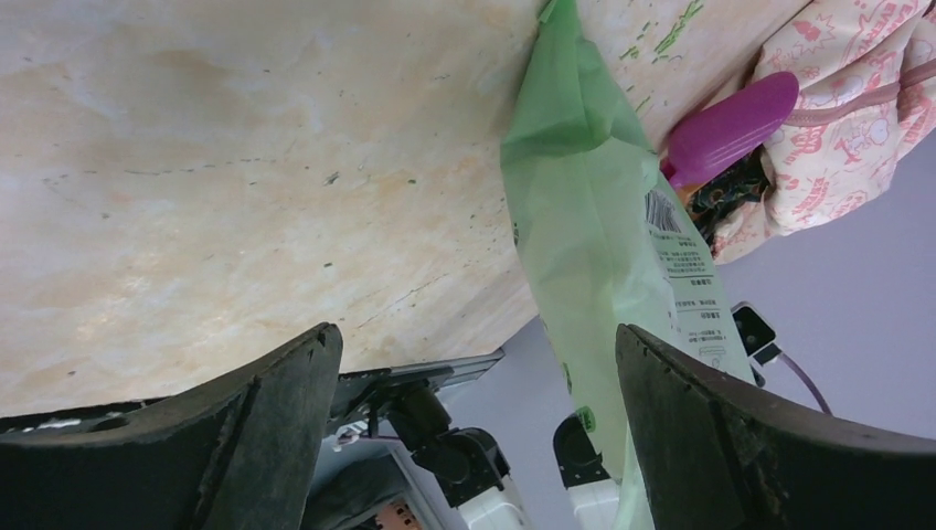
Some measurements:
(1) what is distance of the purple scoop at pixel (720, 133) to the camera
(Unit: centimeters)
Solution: 42.1 cm.
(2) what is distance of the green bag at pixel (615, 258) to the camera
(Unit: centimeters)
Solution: 20.3 cm.
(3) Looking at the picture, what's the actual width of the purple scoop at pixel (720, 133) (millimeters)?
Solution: 53 mm.
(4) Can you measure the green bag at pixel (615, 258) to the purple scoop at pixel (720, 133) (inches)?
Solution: 11.5 in.
